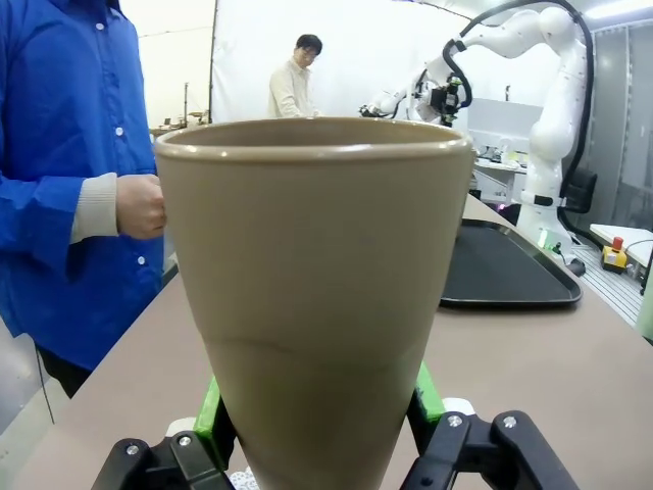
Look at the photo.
far object point 272,281 vs point 198,38 - point 198,38
far object point 113,213 vs point 592,405 - point 113,213
far object point 54,103 vs point 447,121 - point 447,121
point 371,202 z distance from camera - 5.8 cm
estimated 3D distance, point 113,213 to point 592,405 - 56.4 cm
